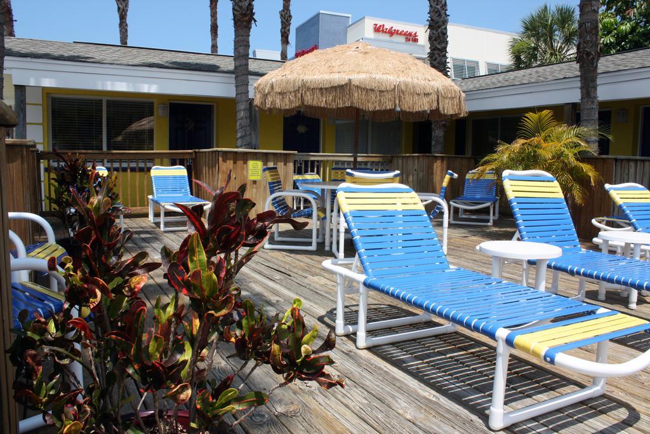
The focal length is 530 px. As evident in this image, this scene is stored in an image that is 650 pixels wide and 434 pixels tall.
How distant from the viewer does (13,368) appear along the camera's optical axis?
5.30ft

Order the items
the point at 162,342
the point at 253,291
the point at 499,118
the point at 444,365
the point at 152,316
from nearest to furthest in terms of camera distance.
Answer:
1. the point at 162,342
2. the point at 444,365
3. the point at 152,316
4. the point at 253,291
5. the point at 499,118

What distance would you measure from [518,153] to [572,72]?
5.09 meters

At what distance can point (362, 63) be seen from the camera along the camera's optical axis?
6.62 m

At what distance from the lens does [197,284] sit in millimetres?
1312

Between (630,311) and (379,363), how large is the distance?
2.50m

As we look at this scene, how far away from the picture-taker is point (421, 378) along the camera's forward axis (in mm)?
2967

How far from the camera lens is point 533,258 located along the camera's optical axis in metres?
3.47

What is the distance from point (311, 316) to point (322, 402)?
4.23ft

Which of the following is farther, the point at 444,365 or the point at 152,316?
the point at 152,316

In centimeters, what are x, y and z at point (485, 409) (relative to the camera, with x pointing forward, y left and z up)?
(261, -80, -95)

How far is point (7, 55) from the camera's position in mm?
9727

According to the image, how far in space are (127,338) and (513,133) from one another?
13799 mm

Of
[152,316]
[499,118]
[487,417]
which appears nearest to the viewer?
[487,417]

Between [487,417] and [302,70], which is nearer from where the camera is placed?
[487,417]

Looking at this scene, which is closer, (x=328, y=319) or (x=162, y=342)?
(x=162, y=342)

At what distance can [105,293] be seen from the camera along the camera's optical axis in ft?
4.55

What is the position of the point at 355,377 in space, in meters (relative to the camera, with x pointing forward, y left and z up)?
(2.94, -0.17, -0.89)

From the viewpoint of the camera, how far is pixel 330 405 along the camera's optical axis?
2.62m

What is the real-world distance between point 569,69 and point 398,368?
11640mm

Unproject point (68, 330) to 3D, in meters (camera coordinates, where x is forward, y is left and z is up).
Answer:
(1.43, 0.69, -0.31)

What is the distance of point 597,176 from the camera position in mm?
7699

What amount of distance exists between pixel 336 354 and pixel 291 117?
11.0 meters
